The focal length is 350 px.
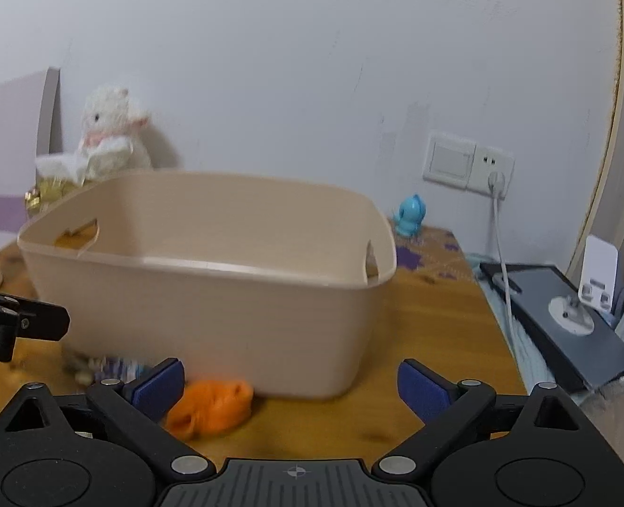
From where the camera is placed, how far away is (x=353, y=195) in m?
0.358

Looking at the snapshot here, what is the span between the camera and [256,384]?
23.6 cm

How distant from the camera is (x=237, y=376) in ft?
0.762

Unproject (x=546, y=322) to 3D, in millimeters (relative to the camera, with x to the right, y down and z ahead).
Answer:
(372, 101, 458)

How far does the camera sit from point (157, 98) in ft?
1.923

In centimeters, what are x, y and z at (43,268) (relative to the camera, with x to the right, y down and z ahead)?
(-19.0, 0.7, 19.7)

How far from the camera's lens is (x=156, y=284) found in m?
0.192

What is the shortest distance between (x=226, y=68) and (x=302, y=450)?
595mm

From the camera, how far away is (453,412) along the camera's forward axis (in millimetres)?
74

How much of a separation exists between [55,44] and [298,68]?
22.26 inches

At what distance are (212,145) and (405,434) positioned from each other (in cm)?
57.7

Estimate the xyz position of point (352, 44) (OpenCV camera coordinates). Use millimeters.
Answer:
(71, -355, 518)

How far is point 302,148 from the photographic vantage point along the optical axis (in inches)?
24.06

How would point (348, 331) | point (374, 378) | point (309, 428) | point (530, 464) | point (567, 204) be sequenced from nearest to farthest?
1. point (530, 464)
2. point (348, 331)
3. point (309, 428)
4. point (374, 378)
5. point (567, 204)

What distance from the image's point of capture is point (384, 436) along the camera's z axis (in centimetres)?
23.4

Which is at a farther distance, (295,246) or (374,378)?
(295,246)

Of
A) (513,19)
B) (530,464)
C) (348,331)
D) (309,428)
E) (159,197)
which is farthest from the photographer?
(513,19)

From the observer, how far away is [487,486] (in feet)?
0.148

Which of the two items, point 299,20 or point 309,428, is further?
point 299,20

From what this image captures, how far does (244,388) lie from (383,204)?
486mm

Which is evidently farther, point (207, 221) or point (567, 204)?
point (567, 204)

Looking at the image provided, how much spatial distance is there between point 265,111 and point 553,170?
560 mm

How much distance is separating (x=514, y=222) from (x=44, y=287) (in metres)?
0.740
